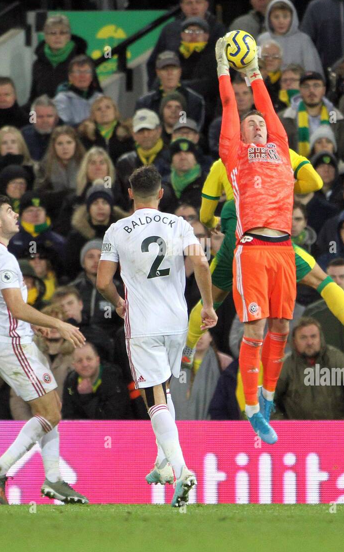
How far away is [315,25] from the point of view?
13265mm

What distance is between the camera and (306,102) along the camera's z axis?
12138mm

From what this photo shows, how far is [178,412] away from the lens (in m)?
10.6

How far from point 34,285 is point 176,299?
353 centimetres

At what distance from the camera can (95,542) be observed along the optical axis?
7.46m

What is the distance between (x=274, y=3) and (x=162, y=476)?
6.16 m

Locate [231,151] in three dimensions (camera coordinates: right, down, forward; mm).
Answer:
(419, -879, 8806)

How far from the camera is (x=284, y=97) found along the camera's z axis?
1258cm

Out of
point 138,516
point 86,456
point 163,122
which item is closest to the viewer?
point 138,516

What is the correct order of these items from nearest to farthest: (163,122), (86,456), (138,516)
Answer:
(138,516), (86,456), (163,122)

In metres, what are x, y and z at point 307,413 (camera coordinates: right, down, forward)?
(1.14, 1.16, 10.46)

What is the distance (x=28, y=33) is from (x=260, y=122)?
671 centimetres

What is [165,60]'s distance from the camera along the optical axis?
12703 millimetres

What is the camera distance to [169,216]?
317 inches

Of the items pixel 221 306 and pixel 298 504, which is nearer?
pixel 298 504

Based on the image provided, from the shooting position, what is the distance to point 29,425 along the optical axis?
862 centimetres

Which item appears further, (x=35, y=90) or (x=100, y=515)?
(x=35, y=90)

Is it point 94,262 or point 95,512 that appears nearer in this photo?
point 95,512

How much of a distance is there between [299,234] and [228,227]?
76.6 inches

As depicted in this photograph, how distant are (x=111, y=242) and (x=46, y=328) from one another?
3.21 feet

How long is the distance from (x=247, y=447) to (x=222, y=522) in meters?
2.35

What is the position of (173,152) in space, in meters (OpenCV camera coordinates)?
(0.01, -1.18, 11.93)

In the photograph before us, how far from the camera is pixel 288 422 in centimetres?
1005
